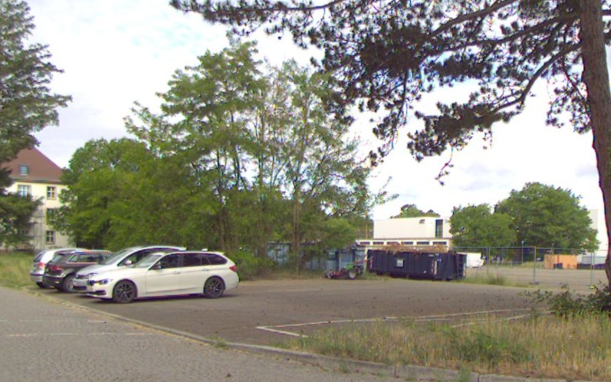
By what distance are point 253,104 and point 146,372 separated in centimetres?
2844

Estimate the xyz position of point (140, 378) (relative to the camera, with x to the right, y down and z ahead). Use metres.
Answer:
(-1.89, 2.07, 8.58)

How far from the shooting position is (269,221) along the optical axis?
106 feet

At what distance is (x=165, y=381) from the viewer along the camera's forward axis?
8621mm

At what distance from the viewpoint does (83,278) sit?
21835 mm

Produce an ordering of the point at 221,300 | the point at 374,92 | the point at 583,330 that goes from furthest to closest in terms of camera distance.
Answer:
the point at 221,300 → the point at 374,92 → the point at 583,330

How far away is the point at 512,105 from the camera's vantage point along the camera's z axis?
1851 centimetres

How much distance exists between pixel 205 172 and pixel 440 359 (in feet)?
72.7

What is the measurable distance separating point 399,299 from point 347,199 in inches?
565

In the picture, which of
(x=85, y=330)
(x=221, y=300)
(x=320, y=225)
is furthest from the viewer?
(x=320, y=225)

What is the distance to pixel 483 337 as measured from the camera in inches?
386

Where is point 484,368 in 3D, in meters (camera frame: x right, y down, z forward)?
(2.24, 2.14, 9.31)

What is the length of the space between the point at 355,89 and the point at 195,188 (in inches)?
509

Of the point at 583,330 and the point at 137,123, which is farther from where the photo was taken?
the point at 137,123

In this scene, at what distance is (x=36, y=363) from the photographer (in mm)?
9490

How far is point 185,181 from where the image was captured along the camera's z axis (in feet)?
108

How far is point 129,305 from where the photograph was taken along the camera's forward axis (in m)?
19.2

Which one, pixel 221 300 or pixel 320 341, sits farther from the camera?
pixel 221 300

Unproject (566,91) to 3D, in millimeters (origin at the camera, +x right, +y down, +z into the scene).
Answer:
(6890, -2512, 20015)

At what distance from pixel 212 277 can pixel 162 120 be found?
13.2 metres

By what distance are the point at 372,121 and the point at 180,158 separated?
14.3 metres

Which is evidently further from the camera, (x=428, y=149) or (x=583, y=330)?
(x=428, y=149)

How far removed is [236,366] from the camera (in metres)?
9.69
